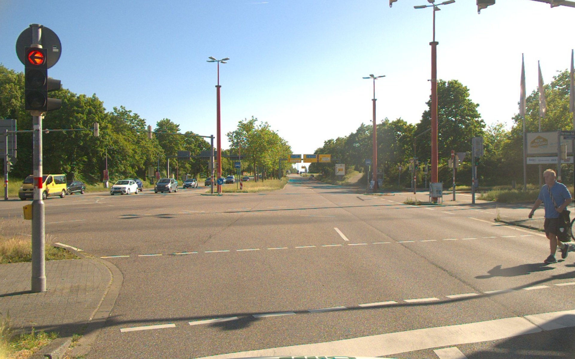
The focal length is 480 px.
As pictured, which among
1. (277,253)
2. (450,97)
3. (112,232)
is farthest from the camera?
(450,97)

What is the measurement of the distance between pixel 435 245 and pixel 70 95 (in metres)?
63.0

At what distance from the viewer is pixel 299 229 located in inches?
579

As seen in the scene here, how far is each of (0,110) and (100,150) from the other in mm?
17203

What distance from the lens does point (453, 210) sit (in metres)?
23.6

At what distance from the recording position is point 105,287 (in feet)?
23.0

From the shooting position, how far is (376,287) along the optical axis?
700cm

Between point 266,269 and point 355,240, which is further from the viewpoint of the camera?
point 355,240

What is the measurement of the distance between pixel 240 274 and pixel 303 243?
4.01m

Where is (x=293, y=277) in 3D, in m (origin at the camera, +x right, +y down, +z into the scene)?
(0.02, 1.54, 7.72)

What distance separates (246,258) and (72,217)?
40.0ft

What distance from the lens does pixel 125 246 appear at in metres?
11.2

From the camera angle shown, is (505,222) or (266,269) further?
(505,222)

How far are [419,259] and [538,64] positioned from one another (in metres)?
34.0

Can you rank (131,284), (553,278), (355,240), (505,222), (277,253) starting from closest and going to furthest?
(131,284), (553,278), (277,253), (355,240), (505,222)

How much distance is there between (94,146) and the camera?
231 ft

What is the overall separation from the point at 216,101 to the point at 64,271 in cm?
4072

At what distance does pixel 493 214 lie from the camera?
834 inches

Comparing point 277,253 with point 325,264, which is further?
point 277,253

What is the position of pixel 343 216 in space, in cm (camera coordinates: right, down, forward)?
(213, 155, 1992)

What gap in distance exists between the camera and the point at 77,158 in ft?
223

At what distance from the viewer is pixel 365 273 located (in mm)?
8050

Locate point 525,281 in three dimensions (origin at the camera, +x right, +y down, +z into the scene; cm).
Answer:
(361, 155, 748)
